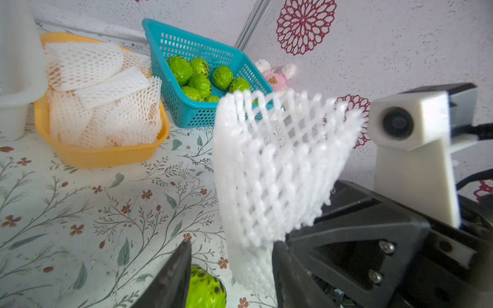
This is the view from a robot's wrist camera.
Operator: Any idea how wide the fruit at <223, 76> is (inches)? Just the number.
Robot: 2.4
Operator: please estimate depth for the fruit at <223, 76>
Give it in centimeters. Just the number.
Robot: 54.0
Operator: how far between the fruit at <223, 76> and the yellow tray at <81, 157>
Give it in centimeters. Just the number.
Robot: 42.3
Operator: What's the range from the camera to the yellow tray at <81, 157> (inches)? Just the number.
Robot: 9.0
